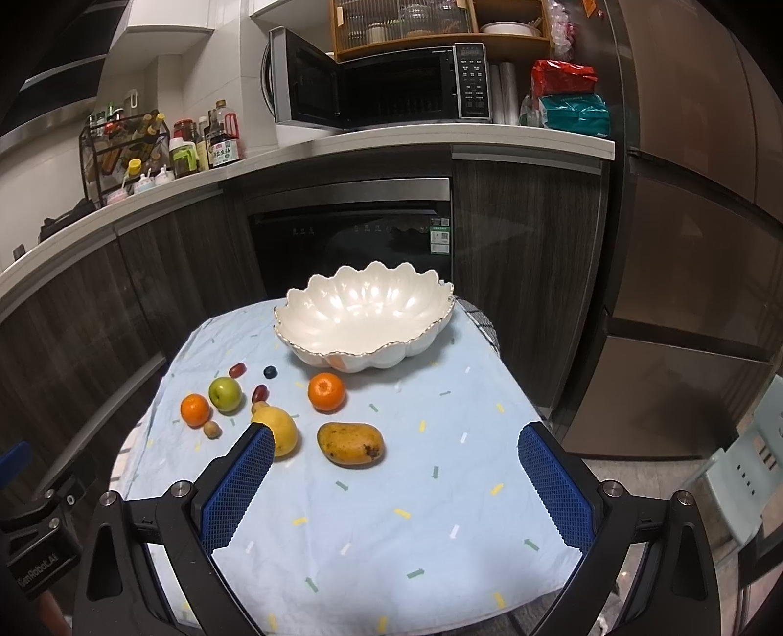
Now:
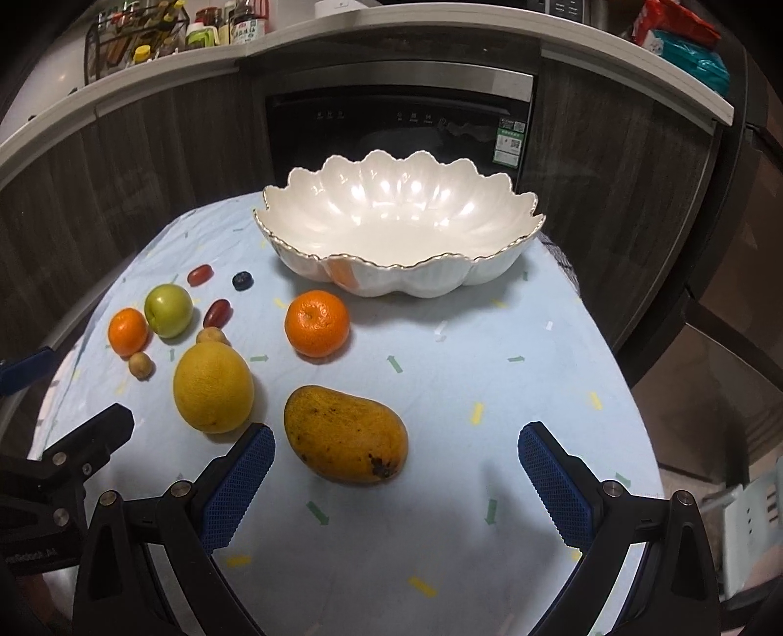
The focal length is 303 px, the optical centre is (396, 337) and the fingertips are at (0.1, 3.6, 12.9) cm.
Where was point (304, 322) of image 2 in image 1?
[320, 391]
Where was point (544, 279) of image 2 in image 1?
[466, 340]
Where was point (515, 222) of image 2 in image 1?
[440, 307]
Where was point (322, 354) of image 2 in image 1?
[332, 408]
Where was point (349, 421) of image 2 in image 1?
[351, 432]
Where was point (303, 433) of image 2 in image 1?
[330, 442]
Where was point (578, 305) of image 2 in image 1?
[490, 352]
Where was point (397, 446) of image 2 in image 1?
[377, 440]
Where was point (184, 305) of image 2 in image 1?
[237, 390]
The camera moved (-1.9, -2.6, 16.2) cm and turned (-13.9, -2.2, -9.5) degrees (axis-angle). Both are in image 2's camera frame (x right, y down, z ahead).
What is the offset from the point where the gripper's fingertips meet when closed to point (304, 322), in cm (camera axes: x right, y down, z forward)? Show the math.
In image 1: (320, 391)
Lens distortion: too large to triangulate
Depth by eye ≈ 19.5 cm
Right of the camera ≈ -6.1 cm
Down from the camera ≈ -1.0 cm
Offset = (right, down, depth) - fingertips = (-6.1, -1.0, 19.5) - (0.1, 3.6, 12.9) = (-6.2, -4.6, 6.6) cm
Is that point where the fingertips would close? no
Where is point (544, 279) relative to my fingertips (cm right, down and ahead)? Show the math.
In image 1: (466, 340)
Lens distortion: too large to triangulate
Depth by eye ≈ 27.4 cm
Right of the camera ≈ 14.9 cm
Down from the camera ≈ -5.9 cm
Offset = (right, down, depth) - fingertips = (14.9, -5.9, 27.4) - (0.1, 3.6, 12.9) = (14.8, -9.5, 14.5) cm
Is that point where the fingertips would close? no
